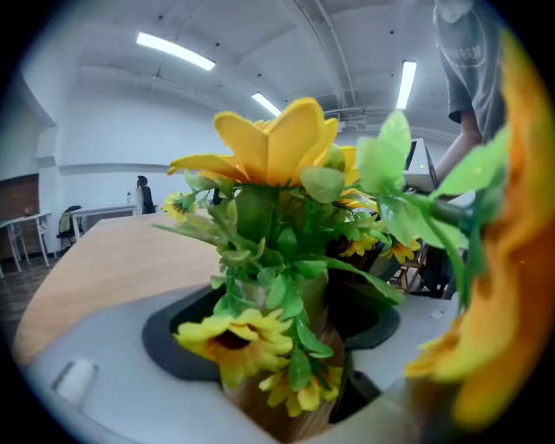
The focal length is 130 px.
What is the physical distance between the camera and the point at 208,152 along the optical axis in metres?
2.881

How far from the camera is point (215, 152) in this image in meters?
3.043

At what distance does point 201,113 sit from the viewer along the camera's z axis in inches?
95.05

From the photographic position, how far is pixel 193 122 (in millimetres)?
2353

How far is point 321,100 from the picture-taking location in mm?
2622
